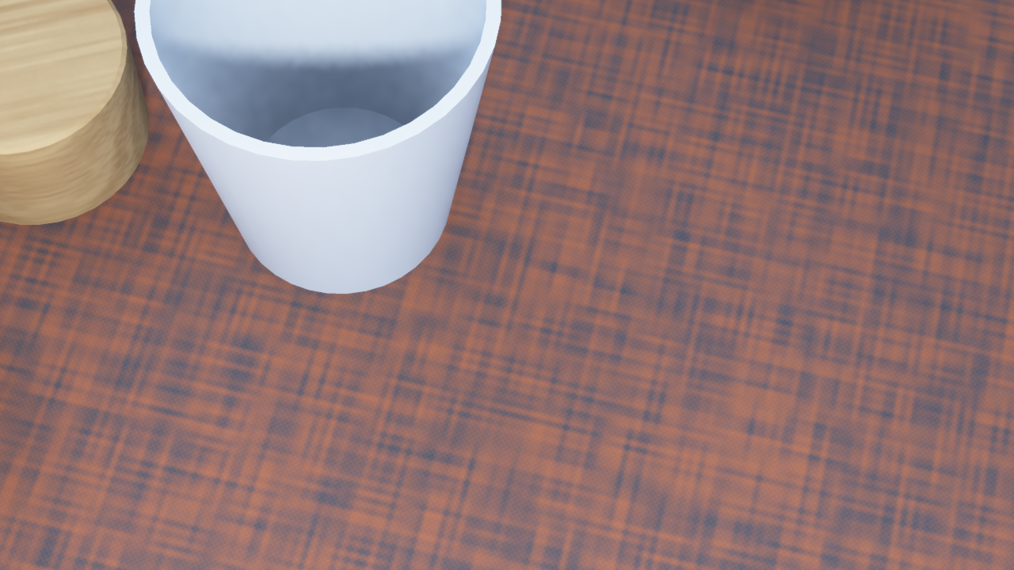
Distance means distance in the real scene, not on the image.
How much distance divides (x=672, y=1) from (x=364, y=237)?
0.396 ft

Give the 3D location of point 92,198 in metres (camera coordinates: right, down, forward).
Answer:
(-0.098, -0.021, 0.446)

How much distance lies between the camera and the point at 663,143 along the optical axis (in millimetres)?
462

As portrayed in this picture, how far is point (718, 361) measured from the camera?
0.437 m

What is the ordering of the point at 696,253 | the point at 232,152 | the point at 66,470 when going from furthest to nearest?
the point at 696,253, the point at 66,470, the point at 232,152

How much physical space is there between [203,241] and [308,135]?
36mm

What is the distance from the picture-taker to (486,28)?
0.379 metres

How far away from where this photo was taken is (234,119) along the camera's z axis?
0.437 metres

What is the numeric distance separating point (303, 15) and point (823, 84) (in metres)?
0.132

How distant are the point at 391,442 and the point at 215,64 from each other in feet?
0.308

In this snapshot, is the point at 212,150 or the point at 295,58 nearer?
the point at 212,150

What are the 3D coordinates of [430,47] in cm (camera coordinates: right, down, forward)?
(-1.7, -5.4, 42.7)

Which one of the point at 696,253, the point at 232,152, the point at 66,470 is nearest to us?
the point at 232,152

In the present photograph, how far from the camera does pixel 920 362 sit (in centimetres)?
43.7

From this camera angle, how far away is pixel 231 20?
419mm

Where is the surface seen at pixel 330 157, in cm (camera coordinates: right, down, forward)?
(-3.4, -2.5, 36.5)

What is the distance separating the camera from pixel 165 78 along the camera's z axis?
37.2 centimetres

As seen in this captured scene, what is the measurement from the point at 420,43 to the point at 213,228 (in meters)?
0.068

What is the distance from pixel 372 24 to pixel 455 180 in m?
0.043

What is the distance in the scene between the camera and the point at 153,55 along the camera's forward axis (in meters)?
0.375

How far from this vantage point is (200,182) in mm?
455

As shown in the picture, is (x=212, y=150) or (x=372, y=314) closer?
(x=212, y=150)
